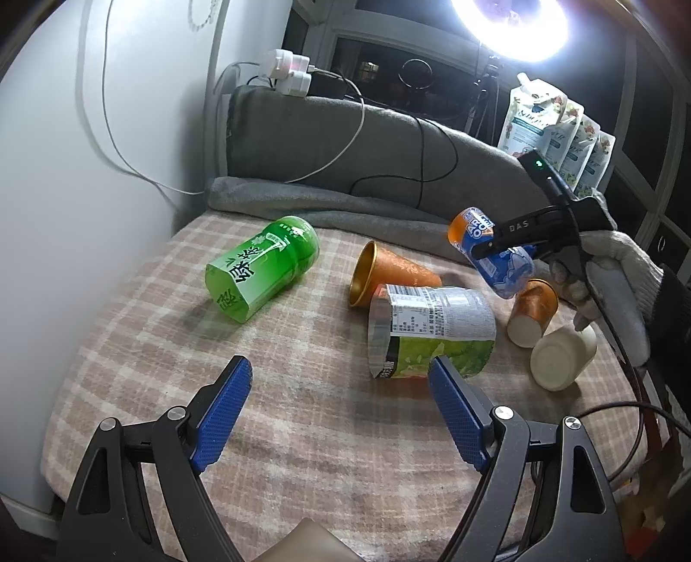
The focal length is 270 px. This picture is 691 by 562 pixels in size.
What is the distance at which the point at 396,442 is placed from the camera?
179mm

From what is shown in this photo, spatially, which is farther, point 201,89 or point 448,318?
point 201,89

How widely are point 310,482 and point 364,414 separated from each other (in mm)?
71

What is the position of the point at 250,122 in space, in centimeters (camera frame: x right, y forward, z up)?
(-14.6, 35.6, 26.8)

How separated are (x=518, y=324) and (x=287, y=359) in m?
0.277

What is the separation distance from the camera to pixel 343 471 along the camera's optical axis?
6.12 inches

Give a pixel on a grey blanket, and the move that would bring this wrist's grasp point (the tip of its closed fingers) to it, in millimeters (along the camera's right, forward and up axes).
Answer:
(337,203), offset (-4, 265, 163)

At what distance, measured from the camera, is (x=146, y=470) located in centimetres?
11.6

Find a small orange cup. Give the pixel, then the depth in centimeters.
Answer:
(534, 311), 26.6 centimeters

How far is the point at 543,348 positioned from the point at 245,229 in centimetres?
42.5

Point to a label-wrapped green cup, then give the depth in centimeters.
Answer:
(428,333), 18.6 centimeters

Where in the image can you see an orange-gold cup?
(389,277)

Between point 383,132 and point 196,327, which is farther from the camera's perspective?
point 383,132

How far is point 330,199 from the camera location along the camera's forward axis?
1.284 ft

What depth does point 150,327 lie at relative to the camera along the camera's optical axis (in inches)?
8.15

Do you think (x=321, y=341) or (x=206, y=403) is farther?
(x=321, y=341)

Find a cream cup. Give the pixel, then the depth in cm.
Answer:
[562, 359], 21.0 cm

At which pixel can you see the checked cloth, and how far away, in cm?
(302, 424), 17.9 cm

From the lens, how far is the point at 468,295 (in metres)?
0.206

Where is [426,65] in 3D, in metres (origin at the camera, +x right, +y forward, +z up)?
(0.369, 0.797, 0.948)

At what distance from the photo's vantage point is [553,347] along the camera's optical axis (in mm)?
222

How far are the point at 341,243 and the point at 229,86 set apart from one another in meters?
0.376

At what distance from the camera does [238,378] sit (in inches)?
4.03
